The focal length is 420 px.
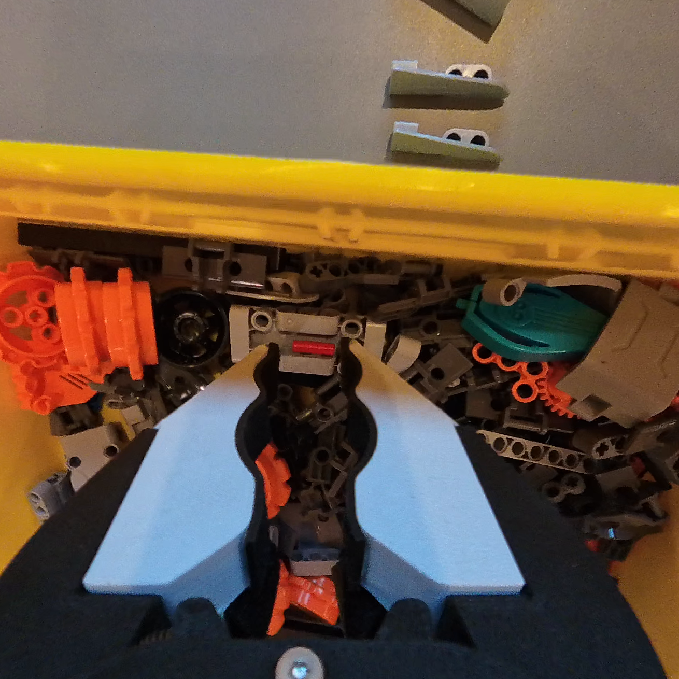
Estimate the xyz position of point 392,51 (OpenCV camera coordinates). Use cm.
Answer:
(1.6, -9.5, 15.2)

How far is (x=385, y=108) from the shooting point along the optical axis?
0.512 feet

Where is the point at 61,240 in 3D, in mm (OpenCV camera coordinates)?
(-103, -36, 152)

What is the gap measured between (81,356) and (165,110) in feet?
0.313

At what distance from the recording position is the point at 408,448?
88 millimetres

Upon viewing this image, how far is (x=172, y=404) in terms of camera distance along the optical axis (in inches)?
6.53

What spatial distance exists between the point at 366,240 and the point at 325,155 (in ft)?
0.213

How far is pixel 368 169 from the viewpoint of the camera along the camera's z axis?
64mm

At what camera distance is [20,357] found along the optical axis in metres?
0.152

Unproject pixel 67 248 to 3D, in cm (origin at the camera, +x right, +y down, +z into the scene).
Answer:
(-10.1, -3.3, 15.2)

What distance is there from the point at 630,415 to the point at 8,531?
23.9 cm

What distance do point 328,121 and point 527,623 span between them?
157 mm

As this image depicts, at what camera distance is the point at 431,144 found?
0.148 m

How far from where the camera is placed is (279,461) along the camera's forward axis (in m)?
0.161

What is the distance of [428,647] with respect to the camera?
49 millimetres

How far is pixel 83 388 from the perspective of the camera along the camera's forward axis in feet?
0.560
